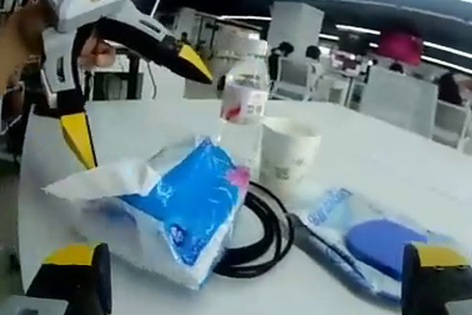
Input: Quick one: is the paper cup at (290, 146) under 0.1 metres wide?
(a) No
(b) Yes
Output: b
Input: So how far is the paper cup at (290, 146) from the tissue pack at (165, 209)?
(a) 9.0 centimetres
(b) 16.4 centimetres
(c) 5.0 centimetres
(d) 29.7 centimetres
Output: b
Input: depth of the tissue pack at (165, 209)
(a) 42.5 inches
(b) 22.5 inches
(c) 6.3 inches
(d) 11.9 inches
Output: c
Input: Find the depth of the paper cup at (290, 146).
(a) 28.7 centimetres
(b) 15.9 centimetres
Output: a
